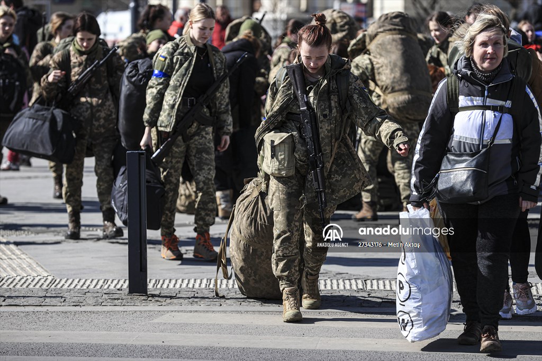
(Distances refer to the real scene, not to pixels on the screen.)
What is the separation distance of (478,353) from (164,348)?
5.78 ft

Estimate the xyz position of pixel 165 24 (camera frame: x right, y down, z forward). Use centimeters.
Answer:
(-119, -177, 2100)

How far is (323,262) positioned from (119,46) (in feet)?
32.5

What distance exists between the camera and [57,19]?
22.4 m

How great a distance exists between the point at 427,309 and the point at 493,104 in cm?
117

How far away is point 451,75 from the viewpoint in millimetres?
10203

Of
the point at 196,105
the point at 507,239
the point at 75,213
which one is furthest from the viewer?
the point at 75,213

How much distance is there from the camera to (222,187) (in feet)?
64.0

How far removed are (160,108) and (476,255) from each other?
501 cm

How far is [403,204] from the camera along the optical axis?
19.0 meters

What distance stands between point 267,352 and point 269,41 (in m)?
12.9

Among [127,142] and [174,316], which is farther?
[127,142]

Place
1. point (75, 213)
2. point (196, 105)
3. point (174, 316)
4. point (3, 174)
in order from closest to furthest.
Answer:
point (174, 316) < point (196, 105) < point (75, 213) < point (3, 174)

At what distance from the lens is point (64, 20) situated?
22437mm

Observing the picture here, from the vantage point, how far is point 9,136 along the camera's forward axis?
17156 millimetres

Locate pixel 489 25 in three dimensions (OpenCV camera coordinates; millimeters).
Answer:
(1168, -826, 9914)

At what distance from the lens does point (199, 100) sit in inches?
583

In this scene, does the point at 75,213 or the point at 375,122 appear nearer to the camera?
the point at 375,122

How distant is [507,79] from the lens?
9.87 meters

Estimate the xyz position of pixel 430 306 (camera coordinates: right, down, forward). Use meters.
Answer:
(0.87, 0.68, 10.08)

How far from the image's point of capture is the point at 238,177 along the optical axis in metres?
18.9

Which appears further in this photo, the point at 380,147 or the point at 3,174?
the point at 3,174

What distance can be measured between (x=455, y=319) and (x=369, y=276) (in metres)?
2.35
